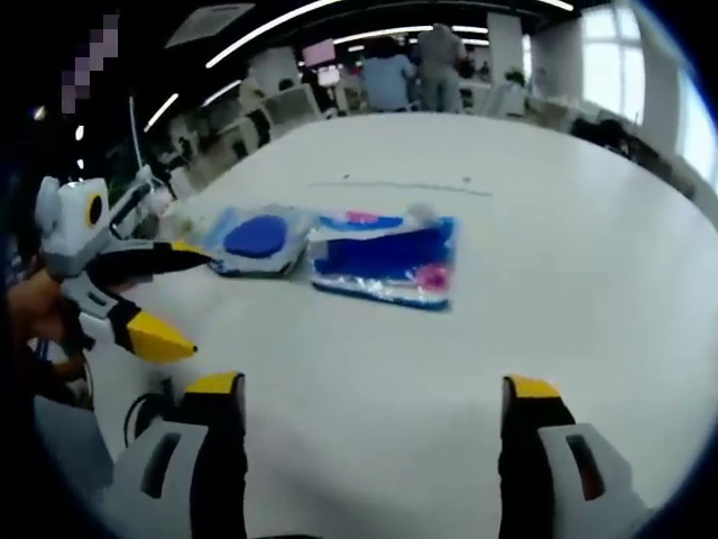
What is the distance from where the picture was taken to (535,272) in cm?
19.3

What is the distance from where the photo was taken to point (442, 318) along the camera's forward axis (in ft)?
0.602

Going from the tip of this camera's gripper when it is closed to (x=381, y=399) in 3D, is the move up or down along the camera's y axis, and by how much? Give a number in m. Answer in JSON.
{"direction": "down", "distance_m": 0.031}

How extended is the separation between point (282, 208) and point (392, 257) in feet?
0.659

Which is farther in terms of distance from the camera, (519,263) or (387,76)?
(387,76)

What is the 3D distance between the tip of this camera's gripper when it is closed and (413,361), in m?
0.043

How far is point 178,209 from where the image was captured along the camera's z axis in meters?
0.282

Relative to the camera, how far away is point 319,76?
232.1 cm

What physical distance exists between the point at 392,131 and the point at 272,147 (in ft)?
1.410

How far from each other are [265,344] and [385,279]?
123mm

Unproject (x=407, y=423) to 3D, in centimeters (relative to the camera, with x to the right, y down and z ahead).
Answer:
(2.5, 9.9, 13.4)

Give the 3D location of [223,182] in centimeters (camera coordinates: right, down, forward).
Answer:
(-42.0, -26.3, 55.7)

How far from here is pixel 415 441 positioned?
0.124 metres

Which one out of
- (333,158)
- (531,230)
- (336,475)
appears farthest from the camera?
(333,158)

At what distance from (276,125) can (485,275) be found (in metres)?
2.119

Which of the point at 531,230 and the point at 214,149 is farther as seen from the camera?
the point at 214,149

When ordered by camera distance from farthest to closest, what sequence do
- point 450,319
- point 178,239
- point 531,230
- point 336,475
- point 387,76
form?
point 387,76, point 178,239, point 531,230, point 450,319, point 336,475

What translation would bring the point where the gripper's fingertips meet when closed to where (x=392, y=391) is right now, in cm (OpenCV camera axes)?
(0.4, 2.6, 2.4)

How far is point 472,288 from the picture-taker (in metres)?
0.197

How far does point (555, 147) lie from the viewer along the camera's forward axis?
418mm

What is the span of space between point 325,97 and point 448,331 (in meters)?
2.957

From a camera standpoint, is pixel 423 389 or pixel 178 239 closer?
pixel 423 389

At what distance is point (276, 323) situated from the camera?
205 mm

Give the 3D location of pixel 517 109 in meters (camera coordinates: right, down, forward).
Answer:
(2.047, -2.270, 2.216)

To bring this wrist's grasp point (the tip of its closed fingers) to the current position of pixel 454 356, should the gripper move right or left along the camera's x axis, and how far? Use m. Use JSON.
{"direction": "right", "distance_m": 0.051}

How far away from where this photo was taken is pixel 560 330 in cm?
15.0

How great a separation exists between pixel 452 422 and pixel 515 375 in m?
0.058
